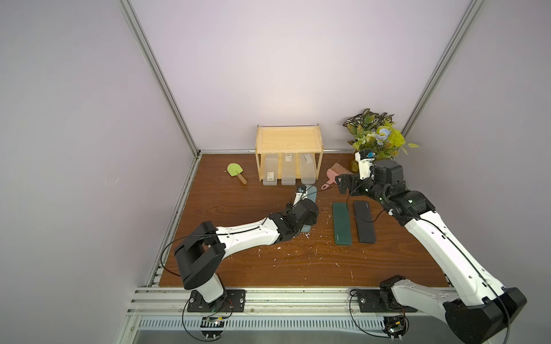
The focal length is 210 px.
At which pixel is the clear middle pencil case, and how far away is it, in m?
(288, 161), 1.134 m
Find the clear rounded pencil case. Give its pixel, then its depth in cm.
(307, 161), 114.6 cm
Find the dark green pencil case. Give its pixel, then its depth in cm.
(342, 227), 90.3 cm
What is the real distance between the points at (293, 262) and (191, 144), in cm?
84.5
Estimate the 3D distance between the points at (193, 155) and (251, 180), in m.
0.437
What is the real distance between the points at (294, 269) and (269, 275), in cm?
10.1
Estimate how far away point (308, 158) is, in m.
1.151
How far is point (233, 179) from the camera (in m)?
1.113
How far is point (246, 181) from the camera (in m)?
1.067
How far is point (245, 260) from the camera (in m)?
0.849
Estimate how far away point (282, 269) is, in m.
0.824
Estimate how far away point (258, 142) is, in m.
0.986
